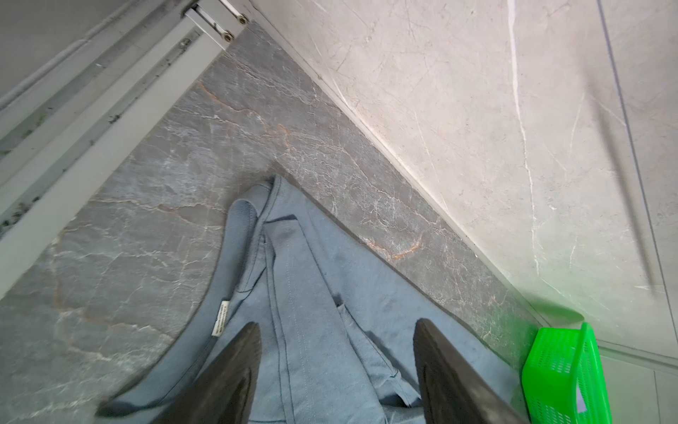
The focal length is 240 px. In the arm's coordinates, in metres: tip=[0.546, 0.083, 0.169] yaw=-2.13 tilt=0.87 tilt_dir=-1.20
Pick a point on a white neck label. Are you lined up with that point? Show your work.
White neck label: at (221, 318)
Going straight down, the gripper lands at: (239, 292)
Offset right in the picture ≈ -0.014 m
Offset up in the picture ≈ -0.019 m
Picture right, in the arm's axes = (cos(yaw), sin(yaw)) = (cos(-2.13), sin(-2.13)) = (-0.531, -0.848)
Picture up, in the arm's axes = (-sin(yaw), cos(yaw)) = (0.848, -0.531)
Move = offset right × picture right + offset up × picture up = -0.014 × (-0.531, -0.848) + (-0.019) × (0.848, -0.531) = (-0.009, 0.022) m
Goal = tip + move = (0.546, 0.083) + (-0.009, 0.022) = (0.537, 0.105) m
Distance to move = √((-0.009)² + 0.022²) = 0.024 m
Lined up (within 0.02 m)? 0.024 ≥ 0.02, so no
